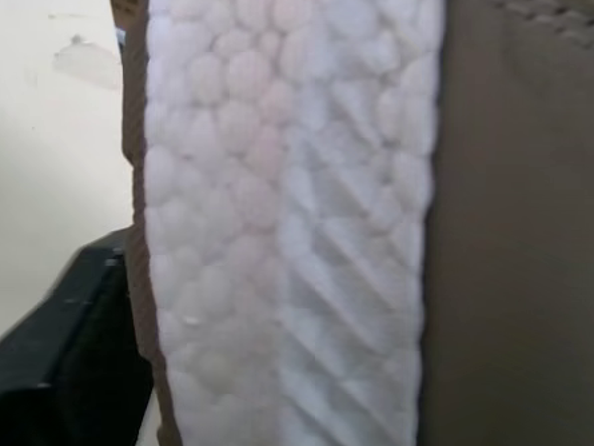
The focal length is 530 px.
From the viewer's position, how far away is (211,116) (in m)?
0.055

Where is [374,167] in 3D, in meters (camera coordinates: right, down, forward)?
(0.008, -0.006, 0.053)

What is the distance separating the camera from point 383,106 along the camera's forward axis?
0.052 metres

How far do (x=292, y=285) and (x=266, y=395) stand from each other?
1.3cm

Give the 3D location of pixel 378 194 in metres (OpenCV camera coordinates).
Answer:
(0.008, -0.003, 0.053)

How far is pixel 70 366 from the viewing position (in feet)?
0.203

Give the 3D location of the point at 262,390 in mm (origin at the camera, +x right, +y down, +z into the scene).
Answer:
(-4, 18, 58)

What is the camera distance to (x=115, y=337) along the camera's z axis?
2.66 inches

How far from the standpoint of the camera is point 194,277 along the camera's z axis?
5.9cm

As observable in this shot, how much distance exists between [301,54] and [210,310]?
2.9 centimetres

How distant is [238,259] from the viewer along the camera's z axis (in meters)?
0.056

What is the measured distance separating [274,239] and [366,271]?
10 millimetres

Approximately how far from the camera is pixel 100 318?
0.215ft

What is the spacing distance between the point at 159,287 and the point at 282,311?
1.5 centimetres

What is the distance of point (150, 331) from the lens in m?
0.062

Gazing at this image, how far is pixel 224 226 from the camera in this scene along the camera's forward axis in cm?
5.7
